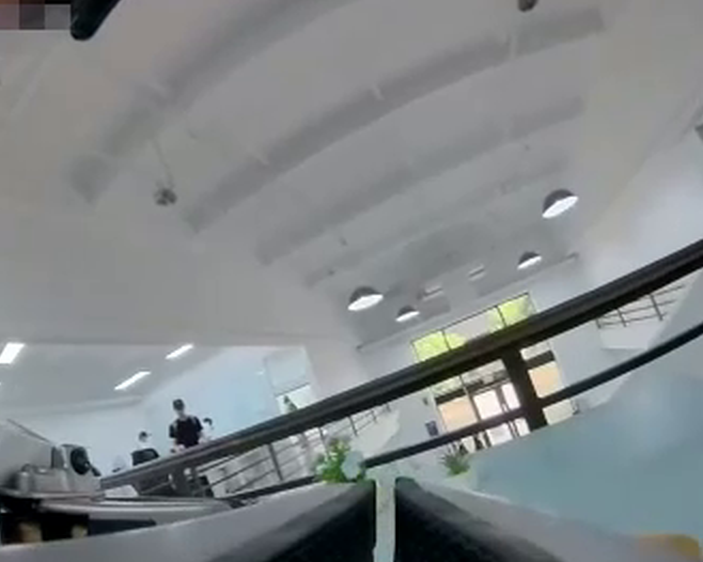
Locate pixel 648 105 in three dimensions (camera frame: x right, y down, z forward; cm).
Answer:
(317.0, -207.6, 253.4)

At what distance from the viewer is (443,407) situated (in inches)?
267.30

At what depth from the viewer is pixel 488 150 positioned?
166.08 inches

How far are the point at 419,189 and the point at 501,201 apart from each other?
1.780 m

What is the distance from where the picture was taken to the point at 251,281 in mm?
4726

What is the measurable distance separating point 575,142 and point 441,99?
263.3 centimetres

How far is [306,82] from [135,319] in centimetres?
273.9

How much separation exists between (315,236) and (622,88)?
4.524 metres

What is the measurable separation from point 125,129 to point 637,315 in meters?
7.231

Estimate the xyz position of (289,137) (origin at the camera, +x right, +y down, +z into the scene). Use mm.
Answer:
(-667, -1518, 3341)

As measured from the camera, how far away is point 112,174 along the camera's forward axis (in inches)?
106.16

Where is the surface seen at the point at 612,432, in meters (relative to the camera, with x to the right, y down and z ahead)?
(0.481, 0.272, 0.442)

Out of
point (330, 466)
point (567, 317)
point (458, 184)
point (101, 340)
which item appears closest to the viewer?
point (330, 466)

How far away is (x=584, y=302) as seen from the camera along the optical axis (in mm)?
730

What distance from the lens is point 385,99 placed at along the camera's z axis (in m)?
3.241

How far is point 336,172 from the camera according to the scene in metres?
3.988

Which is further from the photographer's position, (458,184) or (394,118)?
(458,184)

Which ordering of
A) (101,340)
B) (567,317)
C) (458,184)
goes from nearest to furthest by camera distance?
(567,317) < (101,340) < (458,184)

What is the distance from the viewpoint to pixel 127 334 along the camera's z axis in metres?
2.761

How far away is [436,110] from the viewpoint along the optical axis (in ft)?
11.491

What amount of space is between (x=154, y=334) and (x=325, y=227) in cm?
273.3

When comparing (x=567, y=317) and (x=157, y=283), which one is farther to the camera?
(x=157, y=283)

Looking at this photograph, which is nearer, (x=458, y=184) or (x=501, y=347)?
(x=501, y=347)
